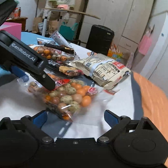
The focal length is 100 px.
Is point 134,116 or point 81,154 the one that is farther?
point 134,116

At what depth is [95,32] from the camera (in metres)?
1.322

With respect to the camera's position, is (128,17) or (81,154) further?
(128,17)

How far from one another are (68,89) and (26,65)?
0.253 feet

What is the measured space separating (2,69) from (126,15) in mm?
1774

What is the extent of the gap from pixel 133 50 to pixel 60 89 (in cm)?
178.5

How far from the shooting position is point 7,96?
0.152m

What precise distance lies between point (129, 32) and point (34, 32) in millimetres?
1739

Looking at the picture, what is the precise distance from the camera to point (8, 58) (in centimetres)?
9.2

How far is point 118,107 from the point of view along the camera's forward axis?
0.693ft

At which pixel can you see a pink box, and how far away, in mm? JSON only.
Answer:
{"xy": [12, 31], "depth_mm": 259}

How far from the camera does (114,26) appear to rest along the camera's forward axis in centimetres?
136.7

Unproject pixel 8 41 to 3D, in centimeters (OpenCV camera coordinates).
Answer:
(-8.3, -5.0, 7.6)

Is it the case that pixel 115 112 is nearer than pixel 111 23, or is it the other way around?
pixel 115 112

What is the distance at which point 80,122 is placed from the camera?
0.145 m

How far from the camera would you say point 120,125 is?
7.4 cm

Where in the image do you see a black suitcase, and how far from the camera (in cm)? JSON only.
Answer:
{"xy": [100, 39], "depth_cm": 136.5}

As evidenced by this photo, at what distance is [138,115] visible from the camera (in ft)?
0.669

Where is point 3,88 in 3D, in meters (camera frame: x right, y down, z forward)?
(-0.180, 0.007, 0.162)
